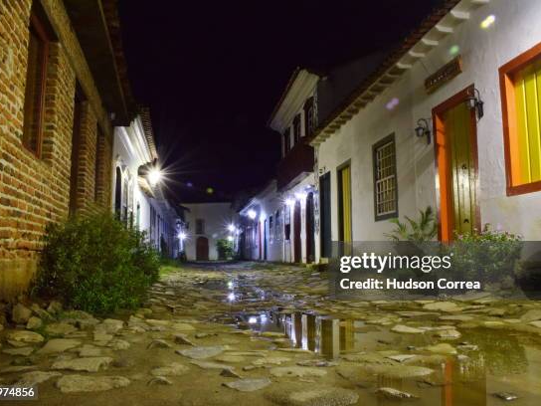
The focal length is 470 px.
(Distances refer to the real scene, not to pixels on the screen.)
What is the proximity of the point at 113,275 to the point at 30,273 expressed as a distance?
2.54 ft

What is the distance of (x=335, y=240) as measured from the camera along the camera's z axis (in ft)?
43.3

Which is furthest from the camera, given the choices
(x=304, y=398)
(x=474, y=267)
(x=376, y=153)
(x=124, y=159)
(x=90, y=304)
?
(x=124, y=159)

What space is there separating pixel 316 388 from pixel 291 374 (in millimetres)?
301

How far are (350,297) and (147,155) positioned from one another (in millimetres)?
12700

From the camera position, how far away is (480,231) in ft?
22.3

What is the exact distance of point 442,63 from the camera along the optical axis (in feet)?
25.9

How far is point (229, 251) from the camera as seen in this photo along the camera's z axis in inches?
1722

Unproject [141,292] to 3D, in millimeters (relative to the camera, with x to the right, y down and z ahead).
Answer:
(-1588, 1098, 5834)

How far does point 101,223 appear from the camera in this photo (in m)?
5.42

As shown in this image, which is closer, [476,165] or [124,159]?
[476,165]

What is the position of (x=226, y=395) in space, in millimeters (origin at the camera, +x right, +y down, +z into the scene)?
(-212, 923, 2267)

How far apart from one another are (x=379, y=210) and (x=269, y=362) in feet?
25.7

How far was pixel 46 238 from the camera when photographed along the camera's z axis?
515 cm

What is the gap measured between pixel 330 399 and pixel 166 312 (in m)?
3.38

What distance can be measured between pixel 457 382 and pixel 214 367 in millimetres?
1347

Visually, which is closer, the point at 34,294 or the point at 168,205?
the point at 34,294

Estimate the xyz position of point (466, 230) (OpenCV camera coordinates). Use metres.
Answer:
(3.06, 0.43, 7.34)

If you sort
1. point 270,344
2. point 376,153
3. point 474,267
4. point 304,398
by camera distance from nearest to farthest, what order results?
point 304,398 < point 270,344 < point 474,267 < point 376,153

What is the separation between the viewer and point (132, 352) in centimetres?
317

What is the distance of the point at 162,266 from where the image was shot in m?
15.7

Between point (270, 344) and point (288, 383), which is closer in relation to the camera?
point (288, 383)

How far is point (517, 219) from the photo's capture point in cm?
599
